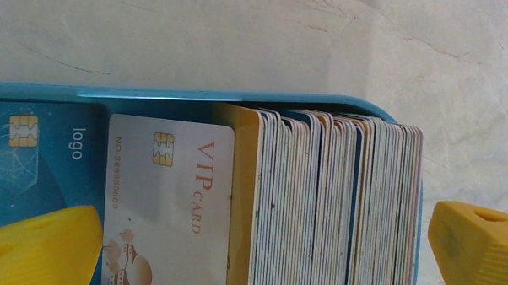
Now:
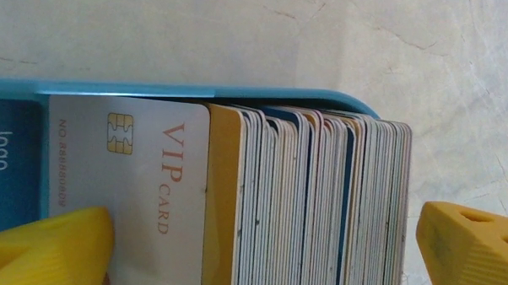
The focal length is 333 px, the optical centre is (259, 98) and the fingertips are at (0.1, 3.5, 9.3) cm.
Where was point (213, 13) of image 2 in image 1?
[253, 29]
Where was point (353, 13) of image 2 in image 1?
[384, 24]
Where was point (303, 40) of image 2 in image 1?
[335, 51]
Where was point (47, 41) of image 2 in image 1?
[118, 56]
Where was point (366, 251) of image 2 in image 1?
[376, 241]
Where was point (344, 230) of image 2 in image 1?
[354, 220]
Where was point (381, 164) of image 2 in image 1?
[391, 163]
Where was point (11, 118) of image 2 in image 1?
[86, 118]
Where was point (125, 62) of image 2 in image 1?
[178, 73]
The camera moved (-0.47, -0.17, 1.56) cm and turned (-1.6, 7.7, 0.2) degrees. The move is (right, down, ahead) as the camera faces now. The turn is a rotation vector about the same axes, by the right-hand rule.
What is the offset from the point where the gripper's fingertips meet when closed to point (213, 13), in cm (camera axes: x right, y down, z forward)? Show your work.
Match in image 1: (253, 29)
Lens distortion: small
With the camera's turn undone = (253, 29) rotated by (1.6, -7.7, -0.2) degrees = (207, 18)
Disparity in x = 207 - 213 = -6 px, too small to triangulate
Depth: about 12.5 cm
Right of the camera = (x - centre x) * depth / focal length = (213 - 259) * 12.5 / 333 = -1.7 cm
Down from the camera = (y - centre y) * depth / focal length = (13 - 98) * 12.5 / 333 = -3.2 cm
Offset = (right, down, depth) - fingertips = (-1.7, -3.2, 12.5) - (0.1, 3.5, 9.3) = (-1.8, -6.7, 3.2) cm
Between the fingers? no
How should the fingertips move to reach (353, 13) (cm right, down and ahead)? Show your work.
Match in image 1: (384, 24)
Lens distortion: small
With the camera's turn undone = (384, 24) rotated by (1.6, -7.7, -0.2) degrees = (335, 17)
Disparity in x = 335 - 353 = -18 px
Pixels from centre = 335 - 259 = 76 px
Depth = (focal length * move right - pixels from centre * move ahead) / disparity = (333 * (-0.47) - 76 * 1.56) / (-18) = (-156.51 - 118.56) / (-18) = -275.07 / (-18) = 15.3 cm
Right of the camera = (x - centre x) * depth / focal length = (353 - 259) * 15.3 / 333 = 4.3 cm
Down from the camera = (y - centre y) * depth / focal length = (13 - 98) * 15.3 / 333 = -3.9 cm
Offset = (right, down, depth) - fingertips = (4.3, -3.9, 15.3) - (0.1, 3.5, 9.3) = (4.2, -7.4, 6.0) cm
Between the fingers? no
